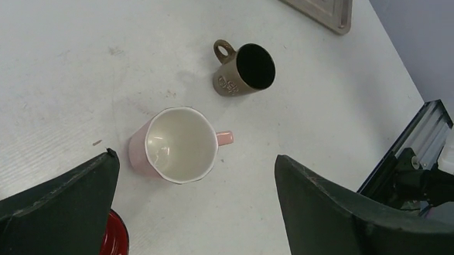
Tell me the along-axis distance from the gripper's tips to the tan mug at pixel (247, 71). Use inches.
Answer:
10.3
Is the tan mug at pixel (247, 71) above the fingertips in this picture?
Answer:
yes
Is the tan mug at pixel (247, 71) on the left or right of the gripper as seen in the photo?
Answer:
right
